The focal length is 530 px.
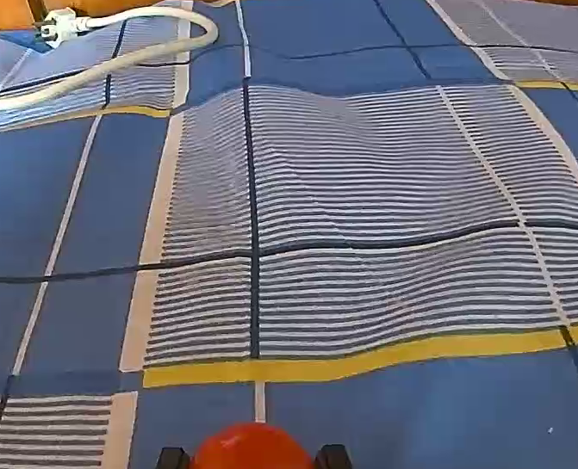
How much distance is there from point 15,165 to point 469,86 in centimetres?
22.6

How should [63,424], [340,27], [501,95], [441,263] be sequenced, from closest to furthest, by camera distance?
[63,424] → [441,263] → [501,95] → [340,27]

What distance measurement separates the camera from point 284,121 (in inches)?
9.11

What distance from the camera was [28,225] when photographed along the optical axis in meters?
0.199

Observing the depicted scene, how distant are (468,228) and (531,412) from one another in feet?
0.238

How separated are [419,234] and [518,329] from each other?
0.160ft

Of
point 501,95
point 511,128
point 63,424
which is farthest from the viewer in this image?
point 501,95

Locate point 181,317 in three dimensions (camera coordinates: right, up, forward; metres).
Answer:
(-0.033, -0.025, 0.160)

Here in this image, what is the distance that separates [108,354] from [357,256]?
0.278 ft

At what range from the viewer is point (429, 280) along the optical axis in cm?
16.2

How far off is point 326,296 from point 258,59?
0.163m

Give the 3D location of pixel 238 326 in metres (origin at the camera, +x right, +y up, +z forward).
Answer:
(-0.015, -0.027, 0.155)

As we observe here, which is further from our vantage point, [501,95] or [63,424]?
[501,95]

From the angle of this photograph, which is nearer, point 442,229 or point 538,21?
point 442,229

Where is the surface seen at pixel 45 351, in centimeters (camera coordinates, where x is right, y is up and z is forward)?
(-7.7, -3.6, 15.3)

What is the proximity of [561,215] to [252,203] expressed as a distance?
116mm

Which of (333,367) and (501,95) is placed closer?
(333,367)

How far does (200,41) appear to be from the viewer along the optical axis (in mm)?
290

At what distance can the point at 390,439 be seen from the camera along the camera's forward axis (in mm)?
123

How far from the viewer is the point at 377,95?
0.818 ft

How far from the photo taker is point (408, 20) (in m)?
0.315

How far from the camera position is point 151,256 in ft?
0.595

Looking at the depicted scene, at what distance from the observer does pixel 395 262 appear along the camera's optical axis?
0.554ft
